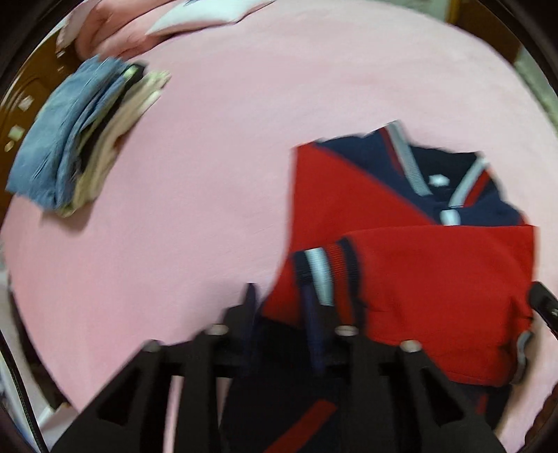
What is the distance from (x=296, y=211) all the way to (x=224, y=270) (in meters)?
0.074

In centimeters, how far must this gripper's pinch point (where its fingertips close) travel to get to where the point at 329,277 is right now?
3.4

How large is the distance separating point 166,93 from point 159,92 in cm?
2.4

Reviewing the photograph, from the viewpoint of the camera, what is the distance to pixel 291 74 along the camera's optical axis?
244 millimetres

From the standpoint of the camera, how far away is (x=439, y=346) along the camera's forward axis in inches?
4.01

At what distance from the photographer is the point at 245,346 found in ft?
0.242

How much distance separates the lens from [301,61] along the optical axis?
0.256 meters

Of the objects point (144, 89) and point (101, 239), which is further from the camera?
point (144, 89)

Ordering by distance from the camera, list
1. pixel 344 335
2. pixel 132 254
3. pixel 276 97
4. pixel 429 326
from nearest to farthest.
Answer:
pixel 344 335 < pixel 429 326 < pixel 132 254 < pixel 276 97

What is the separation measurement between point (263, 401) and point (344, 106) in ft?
0.976

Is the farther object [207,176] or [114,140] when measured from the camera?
[114,140]

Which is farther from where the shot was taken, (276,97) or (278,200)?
(276,97)

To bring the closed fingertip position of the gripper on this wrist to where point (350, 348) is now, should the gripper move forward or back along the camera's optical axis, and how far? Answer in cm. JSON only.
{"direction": "back", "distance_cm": 6.3}

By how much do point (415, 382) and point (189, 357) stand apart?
0.254 feet

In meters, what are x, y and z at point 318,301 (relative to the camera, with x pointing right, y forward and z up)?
(0.019, 0.096, -0.031)

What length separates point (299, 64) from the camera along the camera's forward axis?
0.827 ft

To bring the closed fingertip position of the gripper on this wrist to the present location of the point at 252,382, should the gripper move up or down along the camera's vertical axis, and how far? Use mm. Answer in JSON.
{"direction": "down", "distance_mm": 72}

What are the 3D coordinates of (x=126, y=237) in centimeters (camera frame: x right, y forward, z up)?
(-17.1, 20.1, -0.2)

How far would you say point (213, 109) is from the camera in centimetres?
24.2

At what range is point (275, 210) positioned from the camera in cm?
17.9

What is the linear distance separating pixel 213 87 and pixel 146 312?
0.318 m

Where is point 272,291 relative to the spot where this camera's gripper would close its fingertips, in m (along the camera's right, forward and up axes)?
(-0.003, 0.021, -0.006)

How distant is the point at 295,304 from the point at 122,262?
19.1 centimetres

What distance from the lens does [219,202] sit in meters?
0.191

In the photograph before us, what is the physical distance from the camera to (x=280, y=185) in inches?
7.30

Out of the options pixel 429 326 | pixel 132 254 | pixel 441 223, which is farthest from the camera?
pixel 132 254

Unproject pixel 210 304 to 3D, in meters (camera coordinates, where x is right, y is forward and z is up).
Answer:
(-0.054, 0.163, -0.056)
